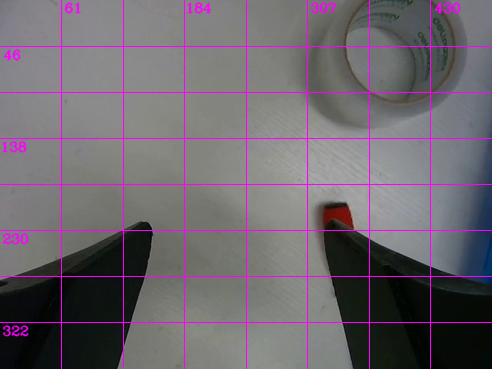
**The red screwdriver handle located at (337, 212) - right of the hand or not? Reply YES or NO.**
YES

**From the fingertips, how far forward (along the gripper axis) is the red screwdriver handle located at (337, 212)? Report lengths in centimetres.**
5.7 centimeters

